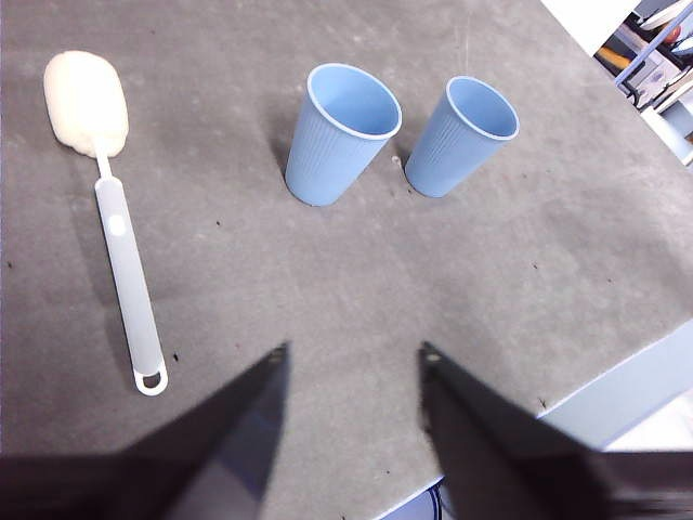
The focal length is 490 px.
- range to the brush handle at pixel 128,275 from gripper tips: 11 inches
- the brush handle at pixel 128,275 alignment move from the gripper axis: left 6 inches / down 2 inches
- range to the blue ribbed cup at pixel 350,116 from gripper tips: 14 inches
